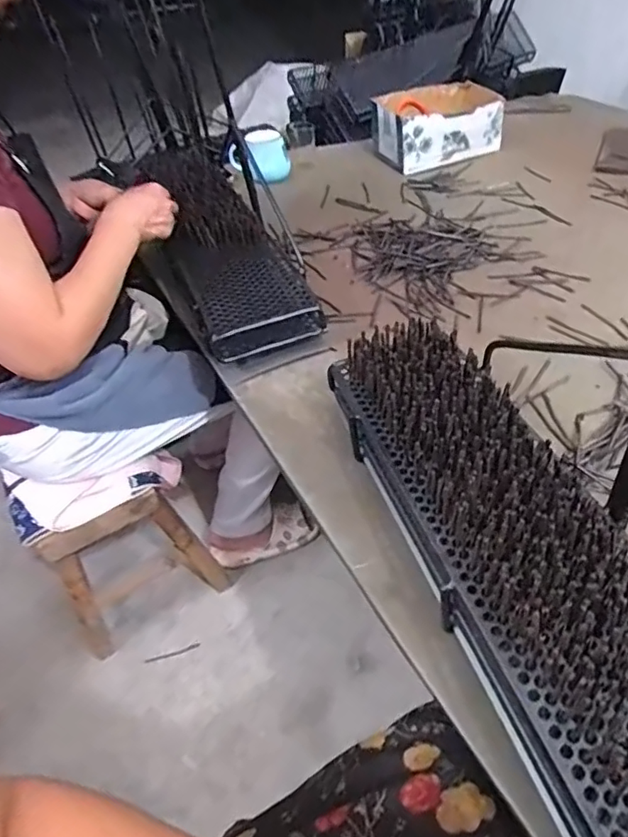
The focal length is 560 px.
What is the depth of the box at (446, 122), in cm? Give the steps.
Edges: (373, 138), (505, 109)
Real size ≈ 32.5 cm
Size in pixels = √((505 − 373)² + (138 − 109)²) = 135 px
Depth = focal length × real size / size in pixels = 560 × 32.5 / 135 = 134.8 cm
